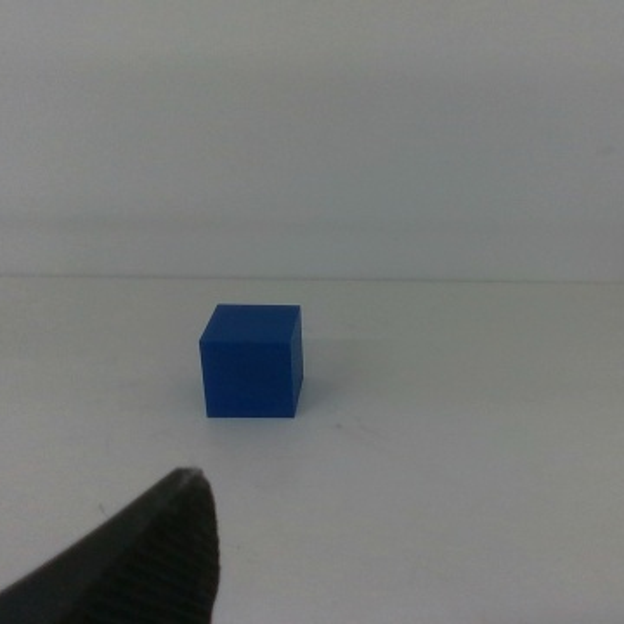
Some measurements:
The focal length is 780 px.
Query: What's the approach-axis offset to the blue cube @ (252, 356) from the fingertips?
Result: 30.7 centimetres.
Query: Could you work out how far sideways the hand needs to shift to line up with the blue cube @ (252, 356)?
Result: Left by 10.1 centimetres.
